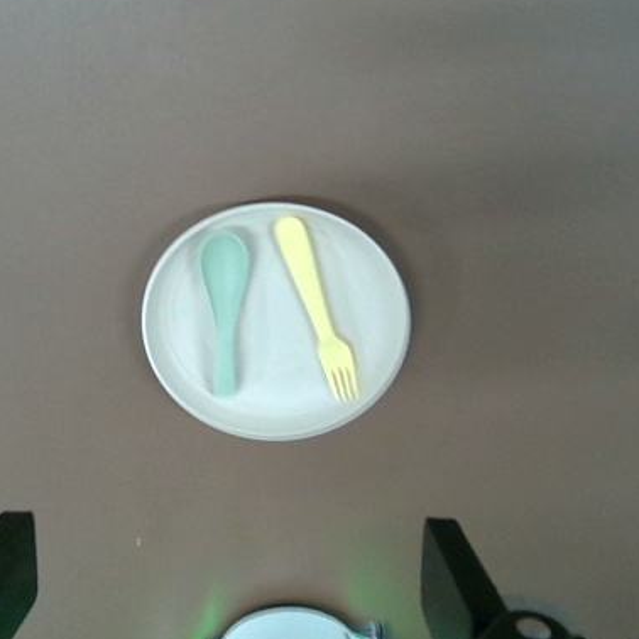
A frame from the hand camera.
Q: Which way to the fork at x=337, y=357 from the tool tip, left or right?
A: right
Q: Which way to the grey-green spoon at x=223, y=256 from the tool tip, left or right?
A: left
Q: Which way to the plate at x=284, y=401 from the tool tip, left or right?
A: right
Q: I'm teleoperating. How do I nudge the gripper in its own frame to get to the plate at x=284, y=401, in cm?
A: right 2.0, down 4.9, forward 37.6
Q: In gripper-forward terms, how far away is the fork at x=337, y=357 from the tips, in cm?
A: 35.7
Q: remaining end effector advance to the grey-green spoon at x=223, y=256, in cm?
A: 32.5
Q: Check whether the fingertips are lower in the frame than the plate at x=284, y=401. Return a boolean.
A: true
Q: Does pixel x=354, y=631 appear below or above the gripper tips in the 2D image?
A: below
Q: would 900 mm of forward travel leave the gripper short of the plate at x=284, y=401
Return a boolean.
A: false
